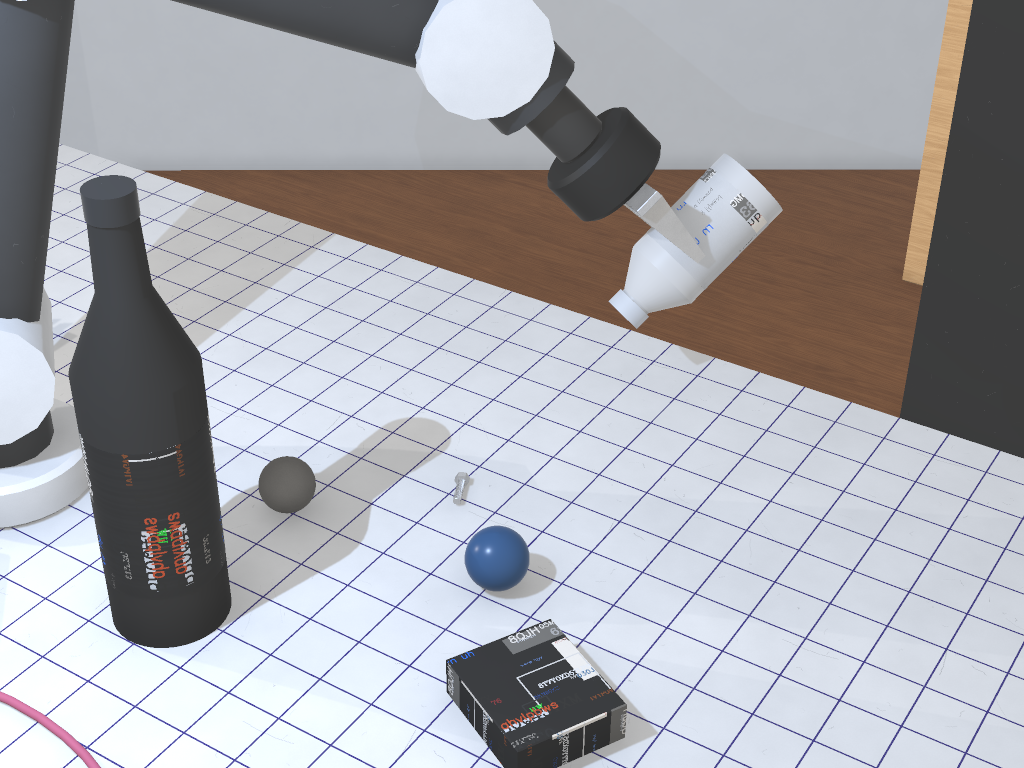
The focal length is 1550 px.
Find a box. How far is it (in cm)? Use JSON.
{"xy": [535, 698], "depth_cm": 89.6}
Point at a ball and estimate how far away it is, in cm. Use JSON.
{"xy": [287, 484], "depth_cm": 105.9}
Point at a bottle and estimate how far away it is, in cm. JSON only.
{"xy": [146, 439], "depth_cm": 88.3}
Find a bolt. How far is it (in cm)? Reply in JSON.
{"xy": [460, 486], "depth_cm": 109.8}
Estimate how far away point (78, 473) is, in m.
1.085
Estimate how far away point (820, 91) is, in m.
3.178
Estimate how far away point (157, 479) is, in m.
0.899
